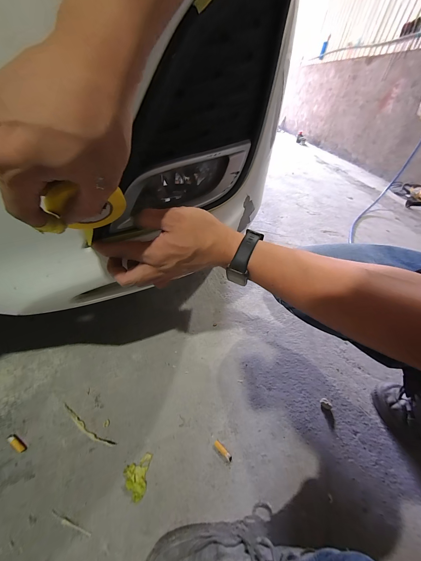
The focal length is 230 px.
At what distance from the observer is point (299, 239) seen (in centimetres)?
105.1

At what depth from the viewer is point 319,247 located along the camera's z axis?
1.543 ft

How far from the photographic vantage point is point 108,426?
0.41 meters

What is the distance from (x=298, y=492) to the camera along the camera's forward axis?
0.37 m

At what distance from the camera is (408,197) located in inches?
66.10

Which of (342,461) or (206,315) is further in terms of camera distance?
(206,315)

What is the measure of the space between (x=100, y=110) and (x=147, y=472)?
1.551 feet

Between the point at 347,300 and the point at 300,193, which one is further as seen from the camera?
the point at 300,193

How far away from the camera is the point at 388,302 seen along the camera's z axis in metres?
0.20

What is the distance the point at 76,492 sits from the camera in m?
0.34

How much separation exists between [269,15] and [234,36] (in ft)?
0.22

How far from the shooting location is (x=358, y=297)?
20.9cm

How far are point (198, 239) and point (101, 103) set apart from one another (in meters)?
0.13

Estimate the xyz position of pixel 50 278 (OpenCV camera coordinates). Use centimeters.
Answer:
(-19.1, -0.3, 27.4)

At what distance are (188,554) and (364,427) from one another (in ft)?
1.21

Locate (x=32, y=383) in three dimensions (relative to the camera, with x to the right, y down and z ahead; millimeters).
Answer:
(-347, 200, 447)

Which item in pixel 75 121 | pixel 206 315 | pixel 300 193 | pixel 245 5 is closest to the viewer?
pixel 75 121

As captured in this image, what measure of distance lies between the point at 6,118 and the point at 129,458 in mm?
460

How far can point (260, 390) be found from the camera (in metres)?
0.49

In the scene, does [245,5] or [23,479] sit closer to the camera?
[245,5]

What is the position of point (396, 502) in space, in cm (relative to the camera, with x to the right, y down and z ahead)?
(29.0, 34.5, 37.3)

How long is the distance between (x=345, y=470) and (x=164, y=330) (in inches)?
17.21

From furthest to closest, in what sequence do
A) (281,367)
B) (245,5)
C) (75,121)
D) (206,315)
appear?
(206,315)
(281,367)
(245,5)
(75,121)
